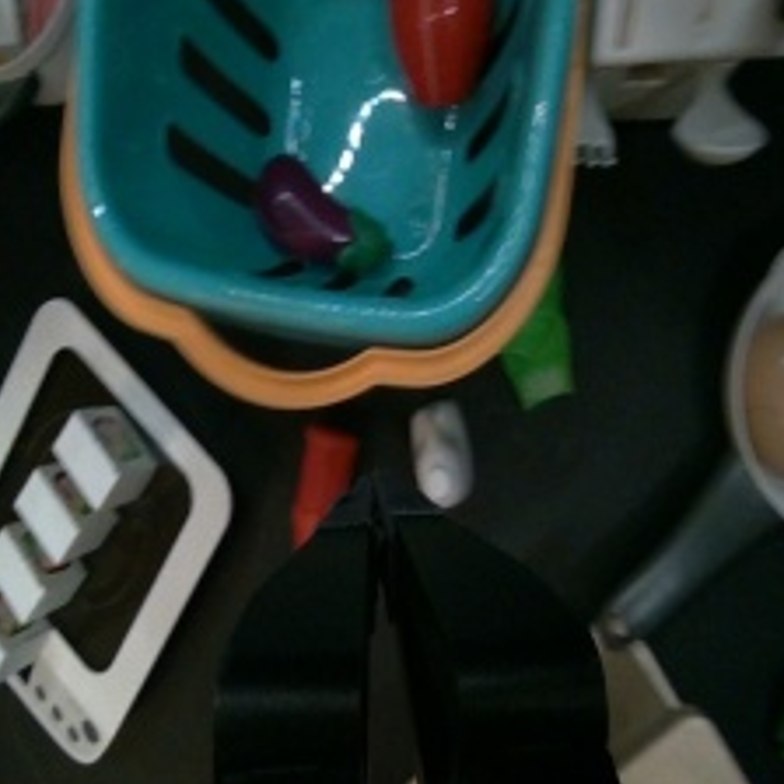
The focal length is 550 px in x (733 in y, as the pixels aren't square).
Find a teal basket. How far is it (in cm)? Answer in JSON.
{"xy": [183, 99], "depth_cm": 26.0}
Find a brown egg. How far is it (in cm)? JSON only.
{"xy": [771, 355], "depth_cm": 24.8}
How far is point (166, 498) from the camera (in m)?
0.30
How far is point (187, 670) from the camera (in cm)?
34.1
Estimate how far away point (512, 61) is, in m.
0.22
